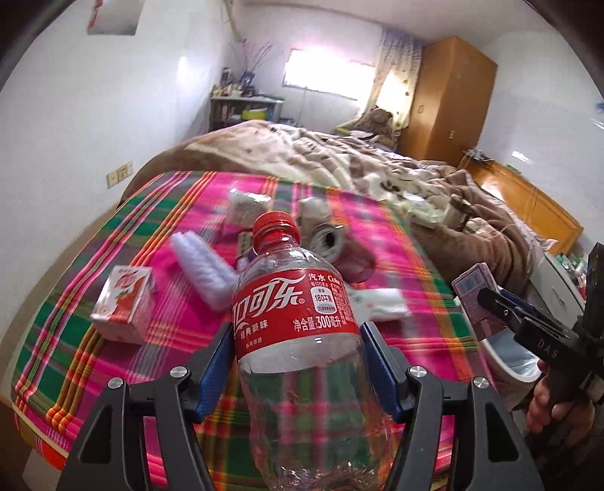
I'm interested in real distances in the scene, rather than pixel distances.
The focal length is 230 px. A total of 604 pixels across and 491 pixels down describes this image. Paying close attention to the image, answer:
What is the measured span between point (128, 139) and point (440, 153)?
8.109 ft

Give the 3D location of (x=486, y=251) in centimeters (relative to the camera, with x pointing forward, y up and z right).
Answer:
(66.6, 5.2, 70.0)

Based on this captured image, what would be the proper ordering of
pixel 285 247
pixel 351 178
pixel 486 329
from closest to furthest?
pixel 285 247
pixel 486 329
pixel 351 178

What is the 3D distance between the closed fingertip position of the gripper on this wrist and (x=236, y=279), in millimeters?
115

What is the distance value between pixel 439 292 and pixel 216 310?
1.033ft

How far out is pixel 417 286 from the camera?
0.314 meters

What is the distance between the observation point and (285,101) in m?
2.177

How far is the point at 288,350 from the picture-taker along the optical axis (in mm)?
84

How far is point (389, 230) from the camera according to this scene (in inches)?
16.84

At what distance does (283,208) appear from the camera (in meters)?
0.413

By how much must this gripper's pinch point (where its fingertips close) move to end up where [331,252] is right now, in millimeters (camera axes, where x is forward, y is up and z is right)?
(98, 47, 31)

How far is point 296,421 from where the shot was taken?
0.232 ft

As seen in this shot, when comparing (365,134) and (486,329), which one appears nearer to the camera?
(486,329)

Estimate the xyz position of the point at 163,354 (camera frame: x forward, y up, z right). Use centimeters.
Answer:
(17.2, -7.9, -12.2)

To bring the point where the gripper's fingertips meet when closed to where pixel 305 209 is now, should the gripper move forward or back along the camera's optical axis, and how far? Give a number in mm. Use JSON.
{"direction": "forward", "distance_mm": 127}

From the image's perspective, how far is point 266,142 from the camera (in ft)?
3.102

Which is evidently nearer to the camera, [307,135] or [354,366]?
[354,366]

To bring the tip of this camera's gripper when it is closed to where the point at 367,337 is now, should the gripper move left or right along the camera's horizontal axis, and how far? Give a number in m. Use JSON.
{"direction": "right", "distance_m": 0.031}

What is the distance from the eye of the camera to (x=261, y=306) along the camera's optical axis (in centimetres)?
9.7

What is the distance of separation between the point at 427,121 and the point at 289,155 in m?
1.752

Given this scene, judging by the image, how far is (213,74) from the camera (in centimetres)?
161.0

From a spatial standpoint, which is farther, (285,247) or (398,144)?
(398,144)

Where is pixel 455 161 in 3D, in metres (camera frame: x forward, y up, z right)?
(1.695, 0.993, 1.492)

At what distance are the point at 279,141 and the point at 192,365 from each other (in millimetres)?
1194

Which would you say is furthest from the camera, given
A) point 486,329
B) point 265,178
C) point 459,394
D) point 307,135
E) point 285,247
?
point 307,135

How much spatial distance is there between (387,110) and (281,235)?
9.119 ft

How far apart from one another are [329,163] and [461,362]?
801 millimetres
